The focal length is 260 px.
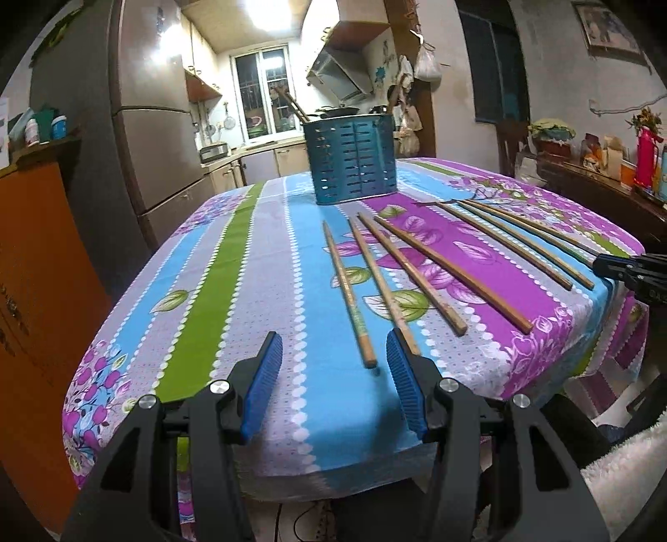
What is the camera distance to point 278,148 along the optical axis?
104.68 inches

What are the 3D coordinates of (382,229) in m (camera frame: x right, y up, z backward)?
(0.056, 0.055, -0.294)

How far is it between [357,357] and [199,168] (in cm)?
120.9

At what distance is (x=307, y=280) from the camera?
0.725ft

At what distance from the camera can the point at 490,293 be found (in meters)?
0.161

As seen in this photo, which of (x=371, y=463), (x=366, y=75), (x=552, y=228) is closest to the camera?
(x=371, y=463)

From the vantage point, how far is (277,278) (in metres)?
0.231

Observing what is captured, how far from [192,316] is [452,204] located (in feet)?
1.187

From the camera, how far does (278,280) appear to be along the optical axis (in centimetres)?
22.8

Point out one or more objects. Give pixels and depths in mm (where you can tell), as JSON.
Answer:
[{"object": "teal slotted utensil holder", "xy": [349, 160], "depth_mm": 372}, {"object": "dark sideboard", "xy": [604, 187]}, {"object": "orange cabinet", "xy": [37, 267]}, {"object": "fridge", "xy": [154, 138], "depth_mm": 608}]

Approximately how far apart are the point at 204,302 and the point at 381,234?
0.193 m

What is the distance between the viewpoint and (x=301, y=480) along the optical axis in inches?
4.06

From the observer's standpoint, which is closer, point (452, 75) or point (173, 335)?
point (173, 335)

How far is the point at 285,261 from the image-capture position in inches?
10.16

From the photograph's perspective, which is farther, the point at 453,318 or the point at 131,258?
the point at 131,258

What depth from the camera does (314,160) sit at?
0.377 m

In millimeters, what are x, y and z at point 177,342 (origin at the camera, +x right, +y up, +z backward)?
(-125, -53, -172)

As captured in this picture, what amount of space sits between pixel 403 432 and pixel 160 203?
0.892m
